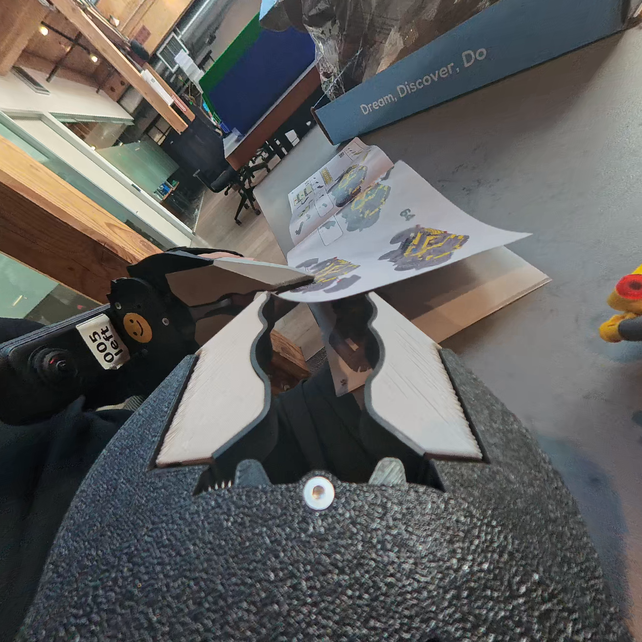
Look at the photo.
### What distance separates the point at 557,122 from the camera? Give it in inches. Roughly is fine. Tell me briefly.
7 inches or so.

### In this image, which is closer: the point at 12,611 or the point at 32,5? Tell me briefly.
Closer: the point at 12,611

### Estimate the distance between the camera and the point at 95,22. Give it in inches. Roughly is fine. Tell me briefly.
I'd estimate 184 inches.

